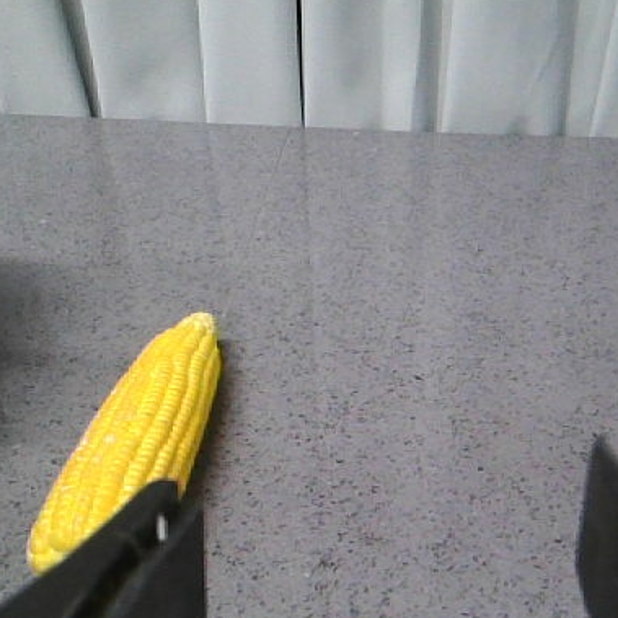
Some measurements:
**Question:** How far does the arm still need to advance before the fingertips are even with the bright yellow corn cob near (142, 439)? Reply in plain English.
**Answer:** The remaining forward travel before the fingers are even with the bright yellow corn cob near (142, 439) is 210 mm.

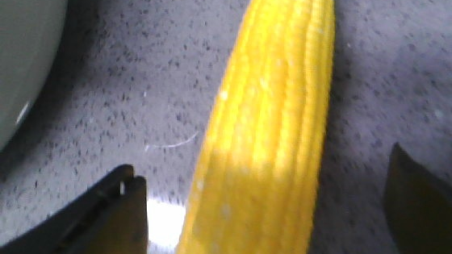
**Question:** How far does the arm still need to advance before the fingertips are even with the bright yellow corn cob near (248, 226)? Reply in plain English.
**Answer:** The remaining forward travel before the fingers are even with the bright yellow corn cob near (248, 226) is 16 mm.

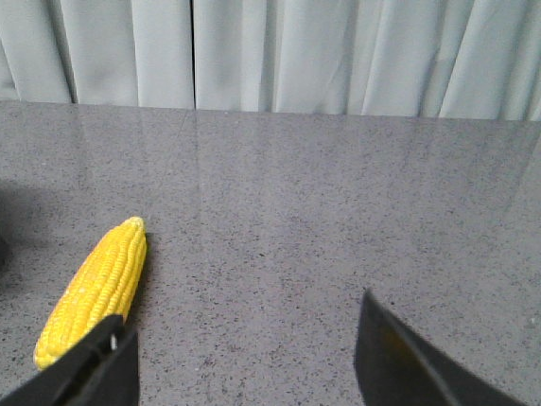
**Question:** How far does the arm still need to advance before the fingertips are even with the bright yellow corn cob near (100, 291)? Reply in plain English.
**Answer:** The remaining forward travel before the fingers are even with the bright yellow corn cob near (100, 291) is 209 mm.

